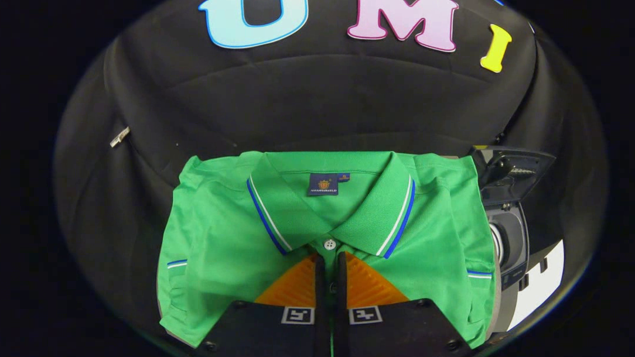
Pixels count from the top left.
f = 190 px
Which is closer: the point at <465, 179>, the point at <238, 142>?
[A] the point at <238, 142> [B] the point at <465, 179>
[B] the point at <465, 179>
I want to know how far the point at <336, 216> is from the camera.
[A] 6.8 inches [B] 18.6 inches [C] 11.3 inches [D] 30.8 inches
[A] 6.8 inches
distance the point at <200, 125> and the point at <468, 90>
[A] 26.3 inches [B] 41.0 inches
[B] 41.0 inches
